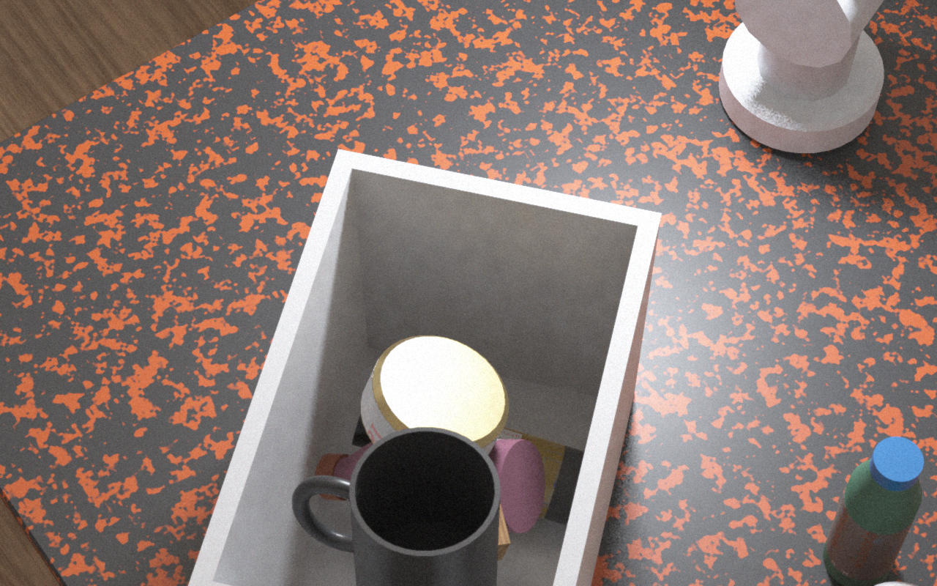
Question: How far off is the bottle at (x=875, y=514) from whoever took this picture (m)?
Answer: approximately 1.16 m

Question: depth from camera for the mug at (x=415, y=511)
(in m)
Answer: approximately 1.11 m

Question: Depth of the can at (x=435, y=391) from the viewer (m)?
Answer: approximately 1.13 m

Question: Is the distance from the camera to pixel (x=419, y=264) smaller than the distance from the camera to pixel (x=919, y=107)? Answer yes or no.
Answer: yes

